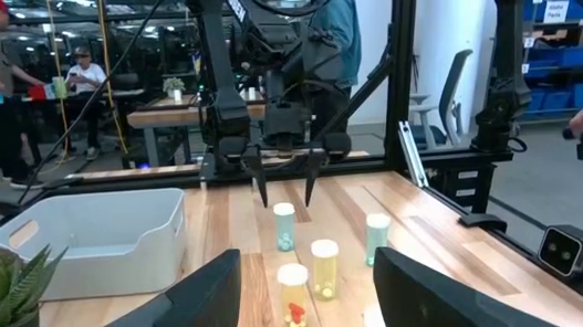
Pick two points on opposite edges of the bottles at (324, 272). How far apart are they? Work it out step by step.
Actual size ≈ 6.6 cm
Edges: (324, 239), (324, 299)
Apparent size = 299 - 239 = 60 px
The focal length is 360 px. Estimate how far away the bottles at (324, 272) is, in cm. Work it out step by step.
Distance = focal length * actual size / apparent size = 360 * 6.6 / 60 = 39.6 cm
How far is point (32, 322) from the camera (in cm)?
30.2
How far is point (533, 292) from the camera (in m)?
0.365
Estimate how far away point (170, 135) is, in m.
2.294
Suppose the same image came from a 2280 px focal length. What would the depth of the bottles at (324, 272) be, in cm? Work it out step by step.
Distance = focal length * actual size / apparent size = 2280 * 6.6 / 60 = 250.8 cm
